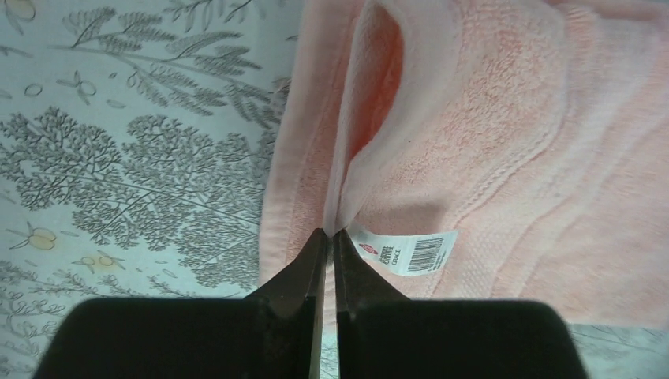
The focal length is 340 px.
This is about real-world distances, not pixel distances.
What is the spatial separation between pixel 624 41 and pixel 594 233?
116 millimetres

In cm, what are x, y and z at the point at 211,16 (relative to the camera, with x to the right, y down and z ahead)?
(-4.7, -6.6, 12.6)

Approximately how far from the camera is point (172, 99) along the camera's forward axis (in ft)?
0.463

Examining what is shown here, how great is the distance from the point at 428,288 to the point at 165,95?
6.69 inches

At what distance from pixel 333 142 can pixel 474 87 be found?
6.3 cm

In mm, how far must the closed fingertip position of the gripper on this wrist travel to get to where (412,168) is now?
48

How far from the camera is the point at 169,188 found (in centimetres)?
16.4

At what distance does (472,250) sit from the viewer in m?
0.195

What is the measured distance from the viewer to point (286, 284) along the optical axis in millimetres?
86

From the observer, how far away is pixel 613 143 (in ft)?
0.542

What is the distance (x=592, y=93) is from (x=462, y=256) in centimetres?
10.2

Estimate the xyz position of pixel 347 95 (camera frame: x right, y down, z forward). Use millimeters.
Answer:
(4, -37, 131)

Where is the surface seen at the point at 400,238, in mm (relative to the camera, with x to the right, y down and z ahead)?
(30, 21, 157)

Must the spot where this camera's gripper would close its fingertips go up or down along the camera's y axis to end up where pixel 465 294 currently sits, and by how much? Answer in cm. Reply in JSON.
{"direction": "down", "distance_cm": 4.4}

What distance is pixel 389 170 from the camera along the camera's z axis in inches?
5.89

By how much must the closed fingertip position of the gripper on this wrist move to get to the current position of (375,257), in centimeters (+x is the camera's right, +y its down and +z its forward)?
(2.1, 1.1, 1.3)

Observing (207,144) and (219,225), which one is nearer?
(207,144)

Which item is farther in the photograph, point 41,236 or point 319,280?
point 41,236

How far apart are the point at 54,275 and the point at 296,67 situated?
0.177 meters

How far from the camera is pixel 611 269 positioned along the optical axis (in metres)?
0.228

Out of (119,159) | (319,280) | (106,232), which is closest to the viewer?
(319,280)

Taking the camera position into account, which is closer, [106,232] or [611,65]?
[611,65]

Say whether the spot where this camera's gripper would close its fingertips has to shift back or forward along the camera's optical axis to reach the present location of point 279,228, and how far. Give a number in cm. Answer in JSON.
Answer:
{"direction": "forward", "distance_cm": 2.9}

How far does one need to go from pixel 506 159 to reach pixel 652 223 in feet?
0.412

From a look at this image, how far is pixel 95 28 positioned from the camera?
12.4 cm

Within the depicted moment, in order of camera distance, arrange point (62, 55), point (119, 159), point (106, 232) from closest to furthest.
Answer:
point (62, 55) < point (119, 159) < point (106, 232)

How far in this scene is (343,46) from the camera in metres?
0.132
